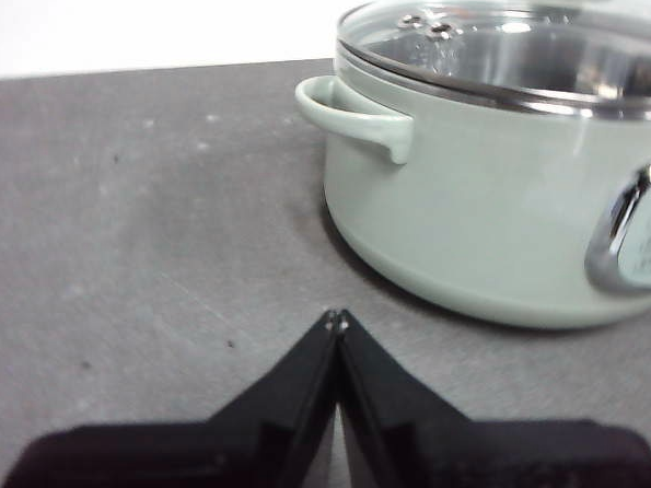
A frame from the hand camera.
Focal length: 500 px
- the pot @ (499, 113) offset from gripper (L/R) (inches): 3 right
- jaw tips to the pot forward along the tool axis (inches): 4
